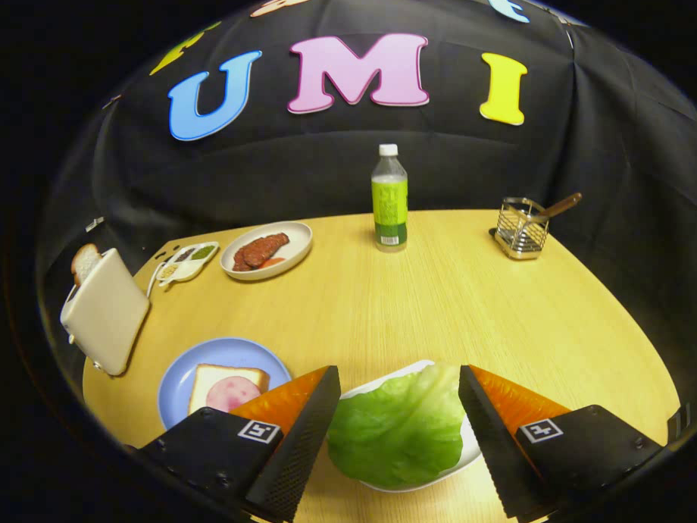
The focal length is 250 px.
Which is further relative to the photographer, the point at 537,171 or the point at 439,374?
the point at 537,171

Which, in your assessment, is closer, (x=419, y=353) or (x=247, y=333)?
(x=419, y=353)

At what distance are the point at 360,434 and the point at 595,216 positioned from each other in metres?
0.938

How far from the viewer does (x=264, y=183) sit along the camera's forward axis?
65.8cm

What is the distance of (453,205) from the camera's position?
2.229ft

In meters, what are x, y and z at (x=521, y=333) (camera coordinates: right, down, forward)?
(0.211, 0.103, 0.242)

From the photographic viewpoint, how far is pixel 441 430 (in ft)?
0.494

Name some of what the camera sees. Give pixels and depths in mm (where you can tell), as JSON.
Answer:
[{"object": "wooden table", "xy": [443, 311], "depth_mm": 305}, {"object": "green lettuce leaf", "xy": [398, 428], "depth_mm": 164}, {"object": "green-labelled bottle", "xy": [389, 197], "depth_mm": 395}, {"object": "small divided condiment dish", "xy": [186, 262]}, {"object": "round pink ham slice", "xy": [235, 393], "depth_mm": 202}, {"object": "blue plate", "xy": [178, 372]}]

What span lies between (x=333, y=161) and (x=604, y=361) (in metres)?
0.738

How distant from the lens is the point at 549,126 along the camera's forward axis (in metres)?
0.484

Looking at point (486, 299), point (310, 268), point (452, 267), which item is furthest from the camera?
point (310, 268)

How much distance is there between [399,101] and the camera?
1.679 ft

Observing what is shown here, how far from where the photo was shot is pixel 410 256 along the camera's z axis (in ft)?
1.444

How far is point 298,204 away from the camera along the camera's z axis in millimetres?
693

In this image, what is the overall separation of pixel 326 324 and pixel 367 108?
590 millimetres

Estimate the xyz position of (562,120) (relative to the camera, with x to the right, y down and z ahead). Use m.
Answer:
(0.656, -0.579, 0.454)

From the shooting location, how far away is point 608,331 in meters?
0.188

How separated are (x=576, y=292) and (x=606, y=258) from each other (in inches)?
21.52
